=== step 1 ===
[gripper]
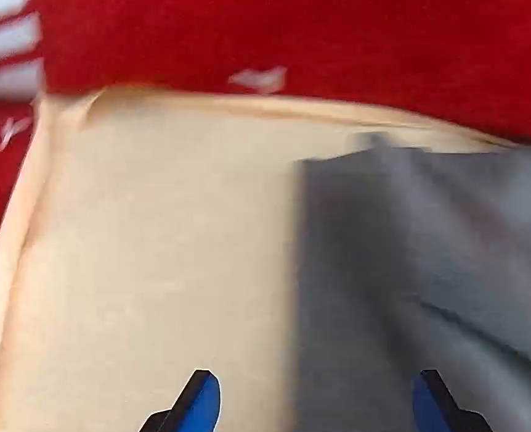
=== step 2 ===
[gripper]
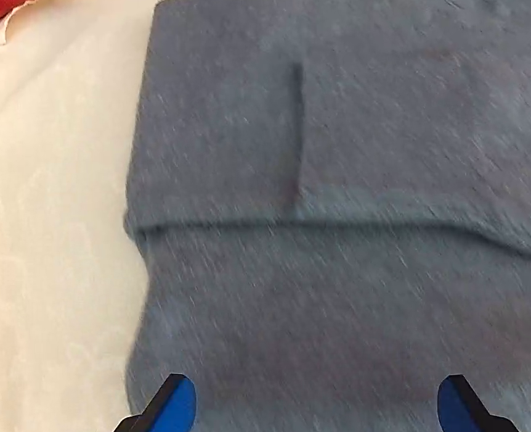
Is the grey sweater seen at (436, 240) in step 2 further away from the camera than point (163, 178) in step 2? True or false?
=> False
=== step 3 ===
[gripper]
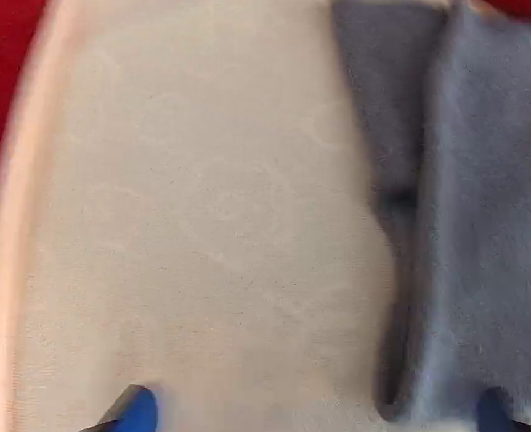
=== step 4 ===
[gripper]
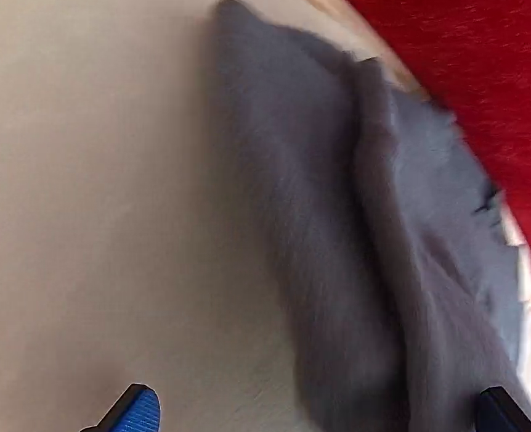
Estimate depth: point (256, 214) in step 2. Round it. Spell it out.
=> Seventeen centimetres
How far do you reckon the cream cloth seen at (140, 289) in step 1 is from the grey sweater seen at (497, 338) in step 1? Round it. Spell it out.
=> Nineteen centimetres
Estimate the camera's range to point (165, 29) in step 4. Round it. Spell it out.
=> Sixteen centimetres
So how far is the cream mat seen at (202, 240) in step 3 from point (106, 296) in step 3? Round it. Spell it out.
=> Five centimetres
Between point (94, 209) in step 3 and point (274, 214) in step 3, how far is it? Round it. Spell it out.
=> Nine centimetres
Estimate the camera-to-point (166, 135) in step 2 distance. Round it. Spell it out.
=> Nineteen centimetres
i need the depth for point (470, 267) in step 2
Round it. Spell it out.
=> Fifteen centimetres
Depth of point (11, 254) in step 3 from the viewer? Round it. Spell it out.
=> Sixteen centimetres
